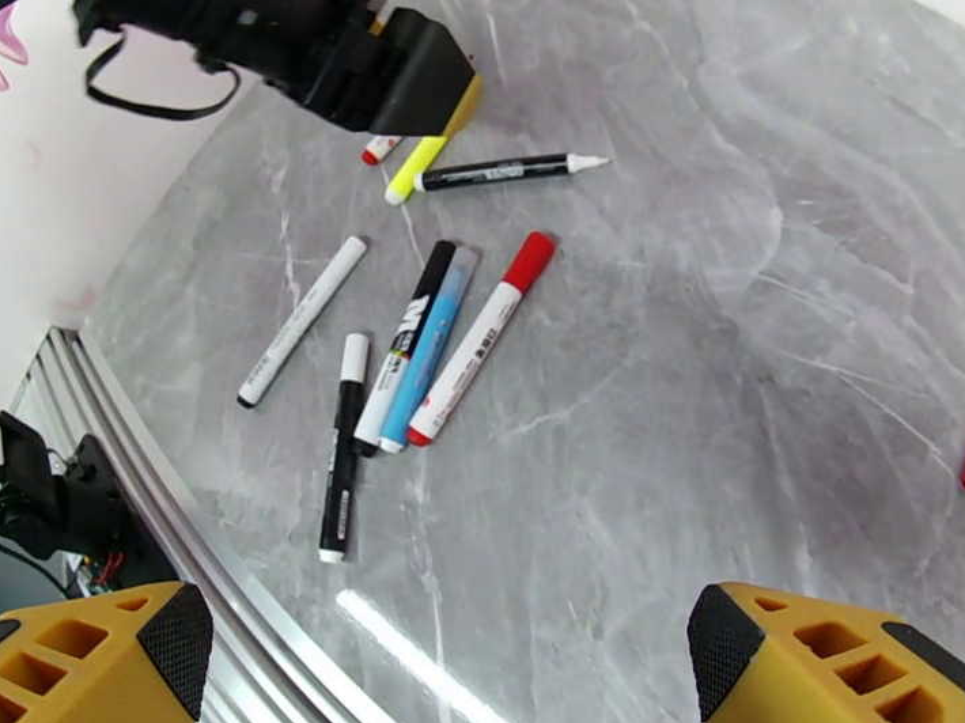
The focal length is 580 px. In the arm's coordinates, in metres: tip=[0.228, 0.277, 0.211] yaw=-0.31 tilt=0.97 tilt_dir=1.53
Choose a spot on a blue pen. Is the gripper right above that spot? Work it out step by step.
Blue pen: at (445, 309)
Where the gripper would land: (603, 598)
Offset right in the image ≈ -0.080 m
Offset up in the image ≈ 0.174 m
Image right, in the arm's axes = (cos(yaw), sin(yaw)) = (cos(-0.31), sin(-0.31)) = (0.952, -0.305)
Image up, in the arm's axes = (-sin(yaw), cos(yaw)) = (0.305, 0.952)
Move = offset right × image right + offset up × image up = -0.080 × (0.952, -0.305) + 0.174 × (0.305, 0.952) = (-0.023, 0.190) m
New position = tip + move = (0.228, 0.277) + (-0.023, 0.190) = (0.205, 0.467) m
Length of the move = √((-0.023)² + 0.190²) = 0.191 m
Lined up (within 0.02 m)? 0.191 ≥ 0.02, so no
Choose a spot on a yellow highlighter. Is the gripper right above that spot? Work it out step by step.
Yellow highlighter: at (419, 161)
Where the gripper would land: (603, 598)
Offset right in the image ≈ -0.097 m
Offset up in the image ≈ 0.300 m
Image right, in the arm's axes = (cos(yaw), sin(yaw)) = (cos(-0.31), sin(-0.31)) = (0.952, -0.305)
Image up, in the arm's axes = (-sin(yaw), cos(yaw)) = (0.305, 0.952)
Move = offset right × image right + offset up × image up = -0.097 × (0.952, -0.305) + 0.300 × (0.305, 0.952) = (-0.001, 0.315) m
New position = tip + move = (0.228, 0.277) + (-0.001, 0.315) = (0.227, 0.592) m
Length of the move = √((-0.001)² + 0.315²) = 0.315 m
Lined up (within 0.02 m)? 0.315 ≥ 0.02, so no
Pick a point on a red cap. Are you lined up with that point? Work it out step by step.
Red cap: at (540, 249)
Where the gripper would land: (603, 598)
Offset right in the image ≈ -0.017 m
Offset up in the image ≈ 0.200 m
Image right, in the arm's axes = (cos(yaw), sin(yaw)) = (cos(-0.31), sin(-0.31)) = (0.952, -0.305)
Image up, in the arm's axes = (-sin(yaw), cos(yaw)) = (0.305, 0.952)
Move = offset right × image right + offset up × image up = -0.017 × (0.952, -0.305) + 0.200 × (0.305, 0.952) = (0.045, 0.196) m
New position = tip + move = (0.228, 0.277) + (0.045, 0.196) = (0.273, 0.473) m
Length of the move = √(0.045² + 0.196²) = 0.201 m
Lined up (within 0.02 m)? 0.201 ≥ 0.02, so no
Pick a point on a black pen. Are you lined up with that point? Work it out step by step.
Black pen: at (562, 163)
Where the gripper would land: (603, 598)
Offset right in the image ≈ 0.004 m
Offset up in the image ≈ 0.268 m
Image right, in the arm's axes = (cos(yaw), sin(yaw)) = (cos(-0.31), sin(-0.31)) = (0.952, -0.305)
Image up, in the arm's axes = (-sin(yaw), cos(yaw)) = (0.305, 0.952)
Move = offset right × image right + offset up × image up = 0.004 × (0.952, -0.305) + 0.268 × (0.305, 0.952) = (0.086, 0.254) m
New position = tip + move = (0.228, 0.277) + (0.086, 0.254) = (0.314, 0.531) m
Length of the move = √(0.086² + 0.254²) = 0.268 m
Lined up (within 0.02 m)? 0.268 ≥ 0.02, so no
